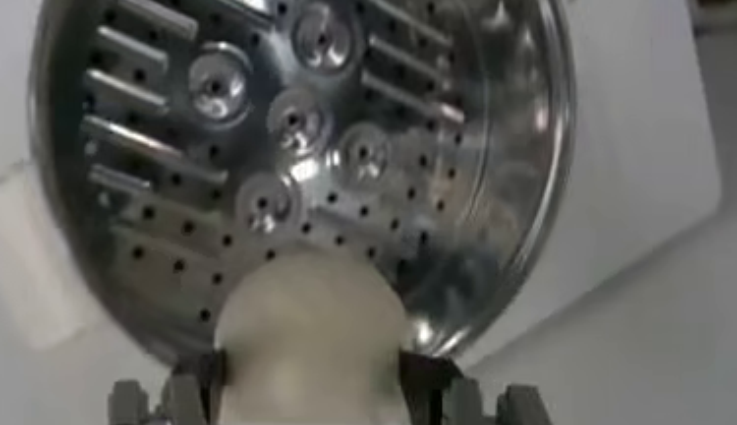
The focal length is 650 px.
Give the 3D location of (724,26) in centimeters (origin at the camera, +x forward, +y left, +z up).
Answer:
(148.8, -75.5, 39.9)

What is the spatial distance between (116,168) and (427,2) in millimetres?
221

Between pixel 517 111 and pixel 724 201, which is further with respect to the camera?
pixel 724 201

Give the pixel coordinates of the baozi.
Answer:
[309, 343]

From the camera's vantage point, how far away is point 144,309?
1.155 feet

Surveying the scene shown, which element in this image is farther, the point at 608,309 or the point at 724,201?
the point at 724,201

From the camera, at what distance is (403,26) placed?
0.413 meters

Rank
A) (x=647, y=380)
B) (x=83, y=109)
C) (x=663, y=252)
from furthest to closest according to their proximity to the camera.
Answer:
1. (x=663, y=252)
2. (x=647, y=380)
3. (x=83, y=109)

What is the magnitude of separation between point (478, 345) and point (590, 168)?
22.1cm

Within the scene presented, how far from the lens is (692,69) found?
0.770m

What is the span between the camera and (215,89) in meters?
0.355

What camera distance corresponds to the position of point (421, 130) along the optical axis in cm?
42.7

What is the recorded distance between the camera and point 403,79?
0.417 m

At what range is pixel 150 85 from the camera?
13.30 inches

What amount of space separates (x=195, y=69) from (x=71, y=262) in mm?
129

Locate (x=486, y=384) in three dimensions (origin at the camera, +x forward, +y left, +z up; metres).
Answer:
(0.634, -0.110, -0.164)

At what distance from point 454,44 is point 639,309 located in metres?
0.394

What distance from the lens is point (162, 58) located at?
33.9 cm
